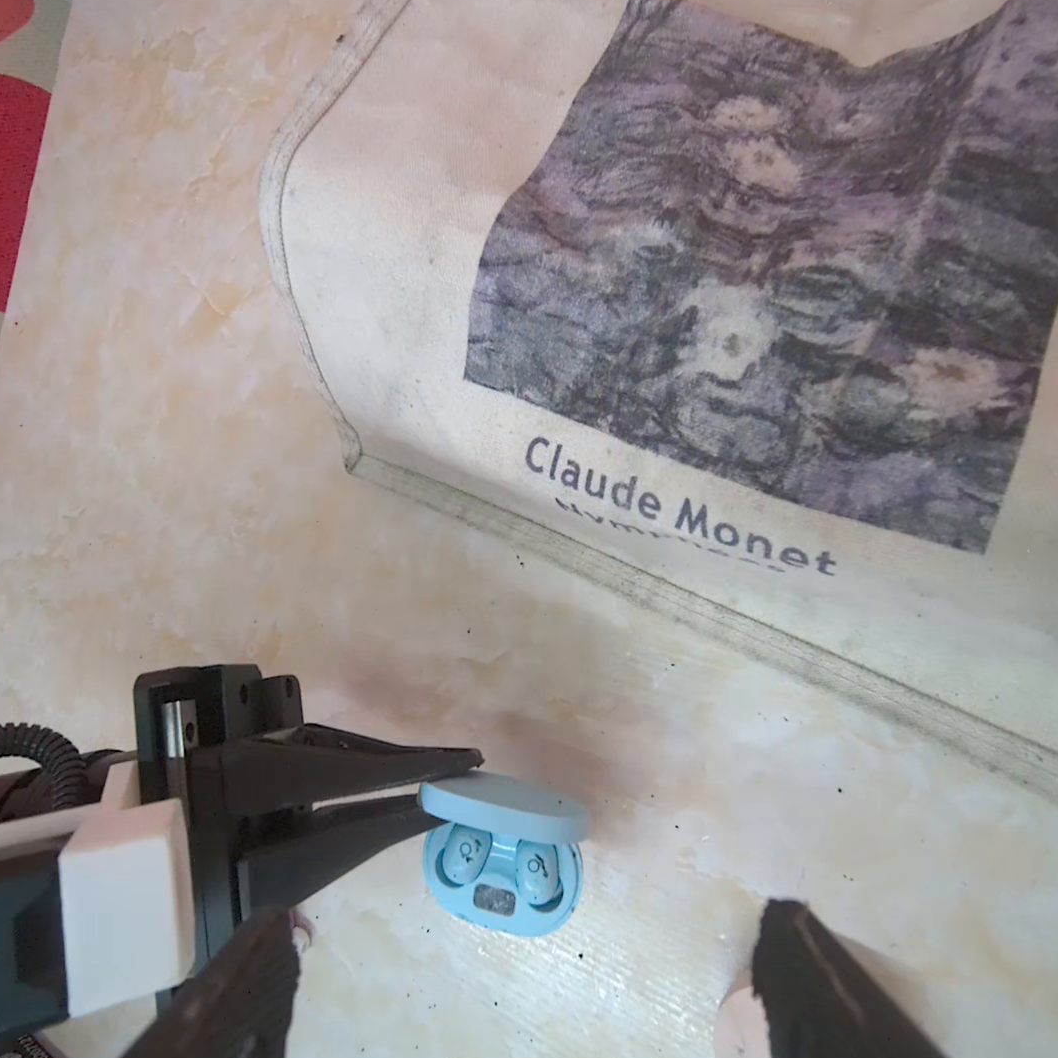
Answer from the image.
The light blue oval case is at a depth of 22 centimetres.
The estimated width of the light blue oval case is 5 centimetres.
